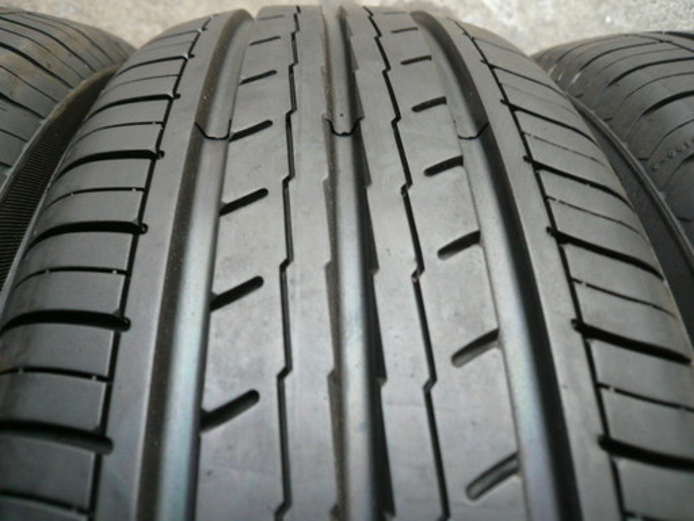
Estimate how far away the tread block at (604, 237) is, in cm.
15.2
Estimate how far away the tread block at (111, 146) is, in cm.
16.2
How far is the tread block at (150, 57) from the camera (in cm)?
20.1
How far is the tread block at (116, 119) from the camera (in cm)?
17.1
